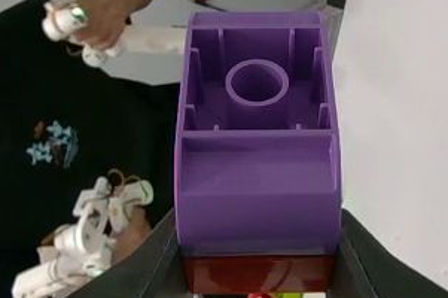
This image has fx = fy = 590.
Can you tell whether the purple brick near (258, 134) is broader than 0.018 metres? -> yes
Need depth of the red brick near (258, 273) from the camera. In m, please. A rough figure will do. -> Estimated at 0.12 metres.
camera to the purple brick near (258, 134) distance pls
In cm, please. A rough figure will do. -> It's about 11 centimetres away.
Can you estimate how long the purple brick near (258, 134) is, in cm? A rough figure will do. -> Approximately 5 centimetres.
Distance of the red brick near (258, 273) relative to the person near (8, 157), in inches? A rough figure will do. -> Estimated: 38 inches.
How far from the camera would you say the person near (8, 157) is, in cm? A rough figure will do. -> That's 98 centimetres.
